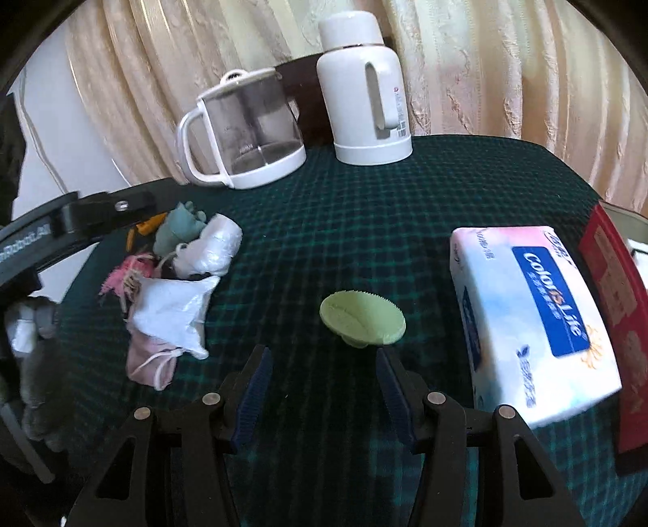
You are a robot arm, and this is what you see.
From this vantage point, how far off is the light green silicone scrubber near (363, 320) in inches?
Approximately 5.4 inches.

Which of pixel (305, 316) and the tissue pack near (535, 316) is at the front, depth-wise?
The tissue pack near (535, 316).

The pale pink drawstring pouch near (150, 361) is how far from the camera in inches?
Approximately 6.9 inches.

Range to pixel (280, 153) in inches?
Approximately 13.4 inches.

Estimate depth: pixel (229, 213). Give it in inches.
Approximately 13.1 inches.

